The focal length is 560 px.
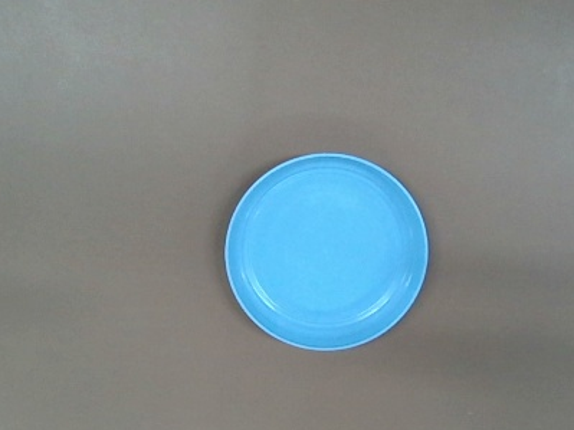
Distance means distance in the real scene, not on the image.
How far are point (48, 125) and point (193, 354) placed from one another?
0.273m

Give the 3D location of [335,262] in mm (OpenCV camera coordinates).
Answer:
(50, 48, 560)

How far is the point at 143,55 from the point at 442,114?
0.292m

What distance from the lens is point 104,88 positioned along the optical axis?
54.9cm

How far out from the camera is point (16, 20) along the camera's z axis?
0.543 metres

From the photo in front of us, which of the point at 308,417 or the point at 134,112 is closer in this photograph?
the point at 134,112

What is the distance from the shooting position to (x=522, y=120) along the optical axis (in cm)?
54.2

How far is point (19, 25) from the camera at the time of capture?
54.3 centimetres

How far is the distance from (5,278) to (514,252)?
0.527 metres

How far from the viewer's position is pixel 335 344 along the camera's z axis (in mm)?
561

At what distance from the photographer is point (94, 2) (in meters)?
0.538

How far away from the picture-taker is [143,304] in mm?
581

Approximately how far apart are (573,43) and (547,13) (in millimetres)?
38

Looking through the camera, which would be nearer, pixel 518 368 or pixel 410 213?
pixel 410 213

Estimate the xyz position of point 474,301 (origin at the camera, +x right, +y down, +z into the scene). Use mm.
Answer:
(195, 90, 570)

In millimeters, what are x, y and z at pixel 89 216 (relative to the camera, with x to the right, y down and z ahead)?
(-199, 2, 568)

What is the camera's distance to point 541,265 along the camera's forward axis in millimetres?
563

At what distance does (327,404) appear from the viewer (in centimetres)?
59.2

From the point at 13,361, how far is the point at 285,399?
0.969 feet

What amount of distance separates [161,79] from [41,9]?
0.421 ft
